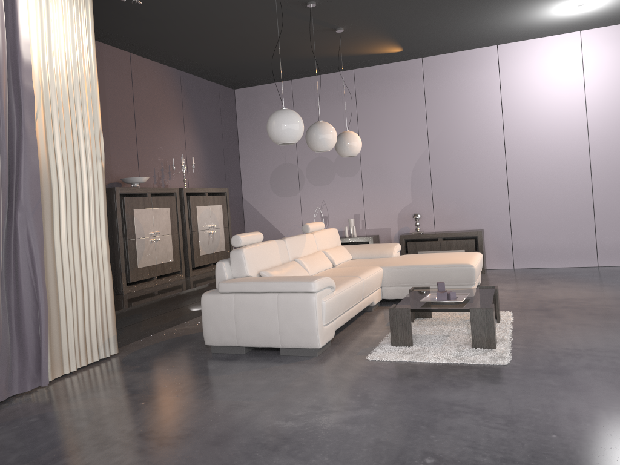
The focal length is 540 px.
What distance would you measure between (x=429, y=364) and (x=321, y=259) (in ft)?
6.86

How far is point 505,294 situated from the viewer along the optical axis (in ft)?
17.8

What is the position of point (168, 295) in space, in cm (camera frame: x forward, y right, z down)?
(505, -134, 84)

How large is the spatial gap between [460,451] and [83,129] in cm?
334

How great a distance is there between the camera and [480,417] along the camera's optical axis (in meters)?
2.50

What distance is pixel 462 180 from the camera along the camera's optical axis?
737 cm

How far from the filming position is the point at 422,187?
7.57 m

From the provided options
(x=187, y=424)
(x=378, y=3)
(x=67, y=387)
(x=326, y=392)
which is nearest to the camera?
(x=187, y=424)

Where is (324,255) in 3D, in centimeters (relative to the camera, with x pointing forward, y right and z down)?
(542, 14, 50)

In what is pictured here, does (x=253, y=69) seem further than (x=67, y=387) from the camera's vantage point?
Yes

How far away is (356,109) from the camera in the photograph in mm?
7913

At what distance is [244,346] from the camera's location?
12.7 feet

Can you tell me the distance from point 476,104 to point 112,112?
466 centimetres

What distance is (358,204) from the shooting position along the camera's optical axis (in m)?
7.92

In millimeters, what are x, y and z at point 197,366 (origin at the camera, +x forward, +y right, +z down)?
(3696, -774, 1103)

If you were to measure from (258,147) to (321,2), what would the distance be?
3.57 meters

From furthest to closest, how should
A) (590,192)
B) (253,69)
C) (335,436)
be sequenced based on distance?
1. (253,69)
2. (590,192)
3. (335,436)

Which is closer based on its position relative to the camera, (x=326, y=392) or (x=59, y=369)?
(x=326, y=392)

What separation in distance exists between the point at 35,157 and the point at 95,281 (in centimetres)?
108

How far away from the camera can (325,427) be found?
251 cm

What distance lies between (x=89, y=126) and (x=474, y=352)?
10.5ft

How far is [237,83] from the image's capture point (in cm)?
821
